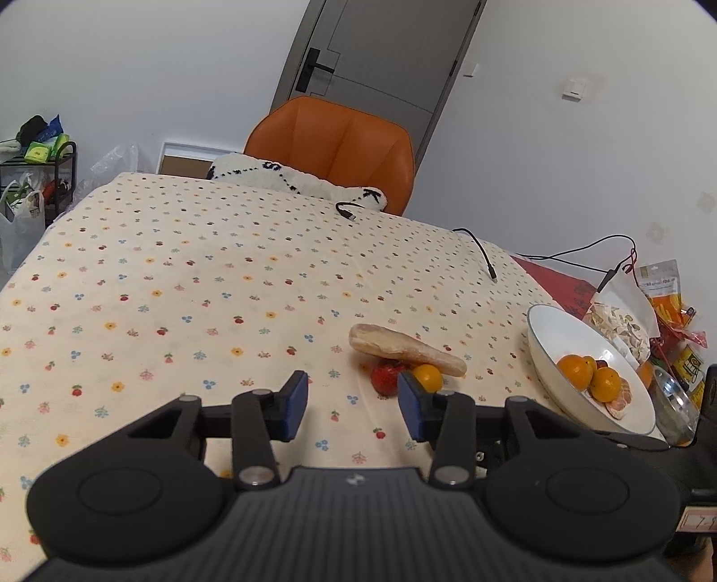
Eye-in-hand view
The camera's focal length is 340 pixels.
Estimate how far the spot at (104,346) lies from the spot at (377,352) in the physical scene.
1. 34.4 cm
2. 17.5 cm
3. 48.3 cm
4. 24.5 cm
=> 2.
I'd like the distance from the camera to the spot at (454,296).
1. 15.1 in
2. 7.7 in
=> 1.
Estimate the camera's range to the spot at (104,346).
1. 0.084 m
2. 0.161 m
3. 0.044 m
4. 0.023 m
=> 2.
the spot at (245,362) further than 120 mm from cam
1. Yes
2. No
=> 1.
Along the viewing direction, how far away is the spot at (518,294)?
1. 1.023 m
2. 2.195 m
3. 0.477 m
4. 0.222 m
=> 3.
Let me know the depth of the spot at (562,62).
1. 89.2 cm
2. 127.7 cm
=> 1.
